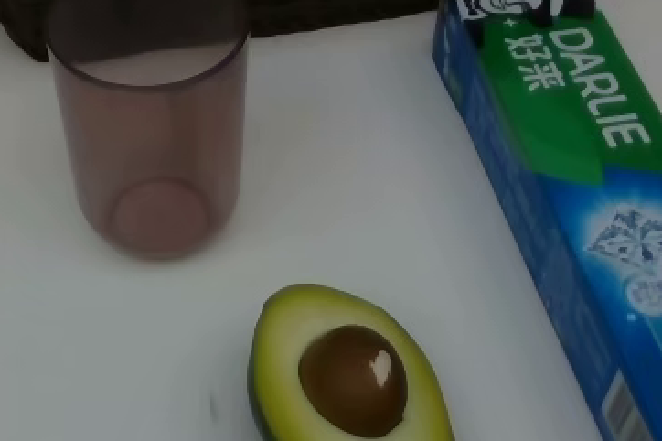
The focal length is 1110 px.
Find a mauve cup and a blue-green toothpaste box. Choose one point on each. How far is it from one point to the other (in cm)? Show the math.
Mauve cup: pixel (150, 28), depth ≈ 39.2 cm
Blue-green toothpaste box: pixel (650, 290), depth ≈ 36.9 cm
Offset in the image plane ≈ 18.9 cm
Depth offset = 39.2 - 36.9 = 2.3 cm
Distance = √(offset in the image plane² + depth offset²) = √(18.9² + 2.3²) = 19.0 cm
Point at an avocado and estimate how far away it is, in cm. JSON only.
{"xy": [350, 408], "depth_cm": 34.7}
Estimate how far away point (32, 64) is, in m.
0.491
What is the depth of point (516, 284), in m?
0.422
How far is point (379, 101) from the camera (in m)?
0.481
